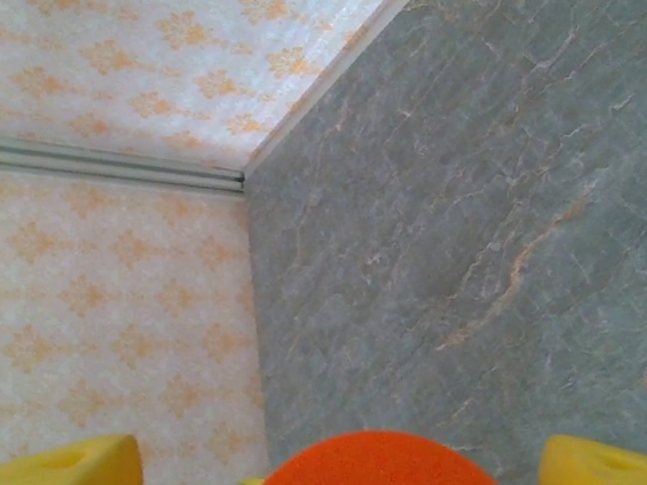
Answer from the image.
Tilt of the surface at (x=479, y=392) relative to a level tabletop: 0°
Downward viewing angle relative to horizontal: 31°
